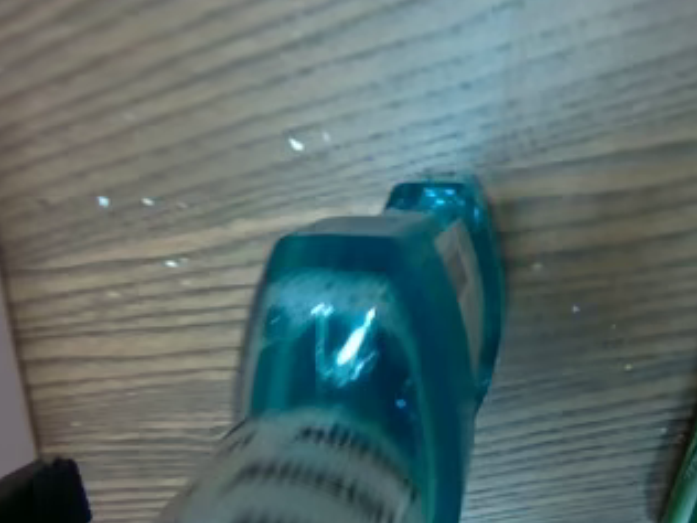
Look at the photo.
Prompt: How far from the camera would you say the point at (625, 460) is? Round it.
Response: The point at (625, 460) sits 24 centimeters from the camera.

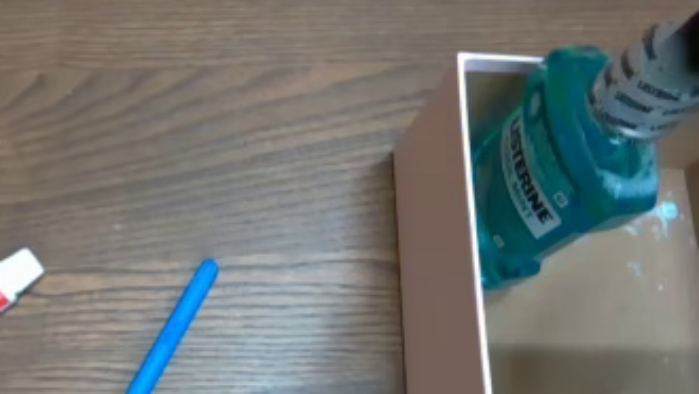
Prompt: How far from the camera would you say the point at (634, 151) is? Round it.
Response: The point at (634, 151) sits 28 centimeters from the camera.

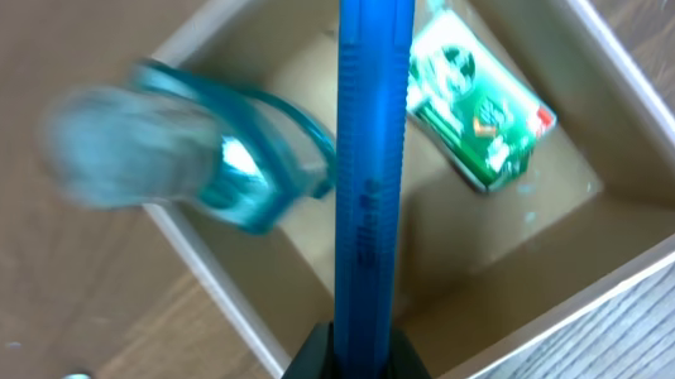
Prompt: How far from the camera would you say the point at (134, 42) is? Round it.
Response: The point at (134, 42) sits 29 centimeters from the camera.

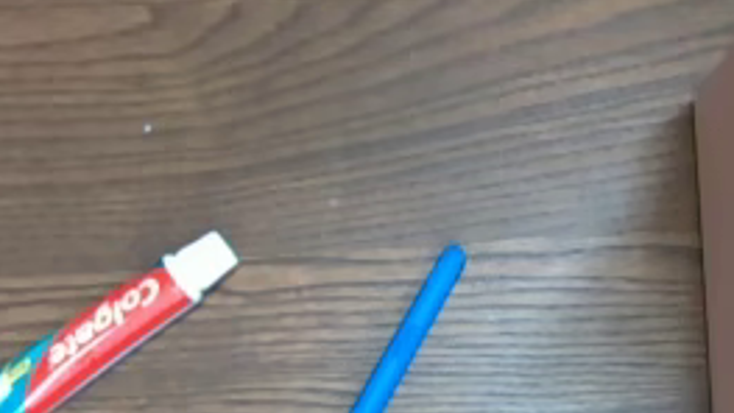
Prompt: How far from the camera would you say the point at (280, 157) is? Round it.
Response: The point at (280, 157) sits 40 centimeters from the camera.

